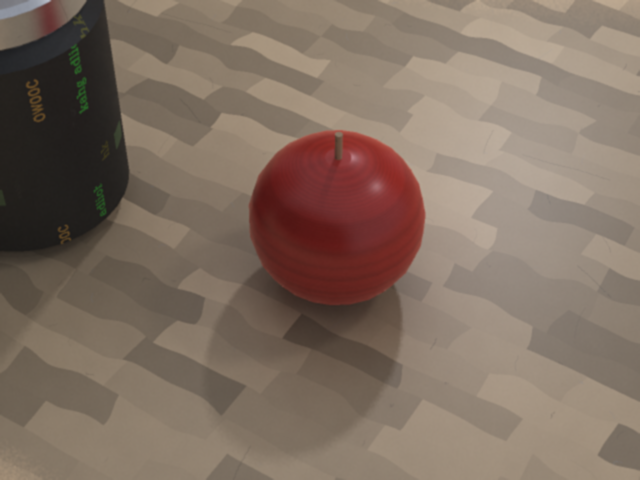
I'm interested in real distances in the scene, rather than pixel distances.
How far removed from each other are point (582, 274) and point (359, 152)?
0.327 feet

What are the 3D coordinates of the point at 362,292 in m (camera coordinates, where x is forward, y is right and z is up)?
(0.397, 0.014, -0.018)

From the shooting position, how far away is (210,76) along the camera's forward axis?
0.507 m

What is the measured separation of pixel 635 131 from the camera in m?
0.485

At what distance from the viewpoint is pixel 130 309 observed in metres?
0.418

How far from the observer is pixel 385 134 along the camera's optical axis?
1.584ft

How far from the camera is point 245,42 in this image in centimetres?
52.3

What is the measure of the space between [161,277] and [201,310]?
22mm

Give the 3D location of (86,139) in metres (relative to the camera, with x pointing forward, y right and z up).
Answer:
(0.409, -0.080, 0.035)

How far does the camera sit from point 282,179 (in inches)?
15.37

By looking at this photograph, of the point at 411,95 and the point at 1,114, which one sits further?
the point at 411,95

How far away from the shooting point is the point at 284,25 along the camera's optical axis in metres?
0.532

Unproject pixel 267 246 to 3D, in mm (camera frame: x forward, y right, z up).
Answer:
(394, -17, -2)

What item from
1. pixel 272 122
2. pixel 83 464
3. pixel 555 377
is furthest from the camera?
pixel 272 122

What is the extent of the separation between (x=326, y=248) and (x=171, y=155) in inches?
4.52

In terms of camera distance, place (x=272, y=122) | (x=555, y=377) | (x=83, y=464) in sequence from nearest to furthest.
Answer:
1. (x=83, y=464)
2. (x=555, y=377)
3. (x=272, y=122)

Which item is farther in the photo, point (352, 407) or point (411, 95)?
point (411, 95)

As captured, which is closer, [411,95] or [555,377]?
[555,377]

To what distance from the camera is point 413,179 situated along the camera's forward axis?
0.402 metres

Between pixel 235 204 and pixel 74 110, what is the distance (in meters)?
0.082

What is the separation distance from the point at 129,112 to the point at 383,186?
147mm

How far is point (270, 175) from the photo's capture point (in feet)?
1.300

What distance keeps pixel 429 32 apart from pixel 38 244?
0.204 meters
